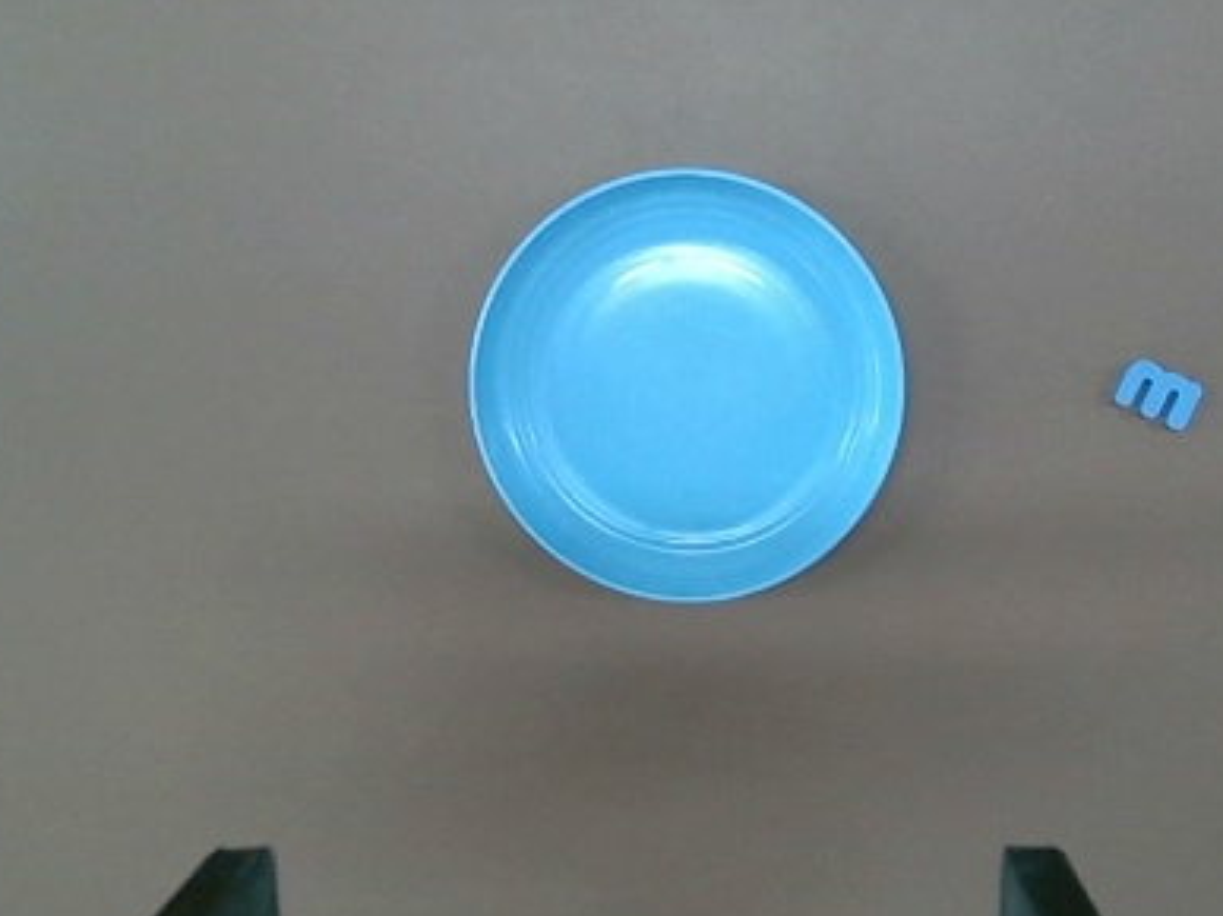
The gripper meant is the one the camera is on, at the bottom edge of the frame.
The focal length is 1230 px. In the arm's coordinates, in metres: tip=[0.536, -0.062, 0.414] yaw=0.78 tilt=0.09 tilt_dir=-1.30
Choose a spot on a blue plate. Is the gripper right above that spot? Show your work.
Blue plate: pixel (687, 349)
Spot straight below the gripper: (736, 401)
Gap right in the picture ≈ -0.023 m
Gap up in the picture ≈ 0.025 m
Picture right, in the arm's axes = (cos(yaw), sin(yaw)) = (cos(0.78), sin(0.78)) = (0.711, 0.703)
Picture up, in the arm's axes = (-sin(yaw), cos(yaw)) = (-0.703, 0.711)
Move = gap right * picture right + gap up * picture up = -0.023 * (0.711, 0.703) + 0.025 * (-0.703, 0.711) = (-0.034, 0.002) m
Target = tip + move = (0.536, -0.062) + (-0.034, 0.002) = (0.502, -0.060) m
Distance to move = sqrt((-0.034)^2 + 0.002^2) = 0.034 m
Lined up (within 0.02 m)? 0.034 >= 0.02, so no
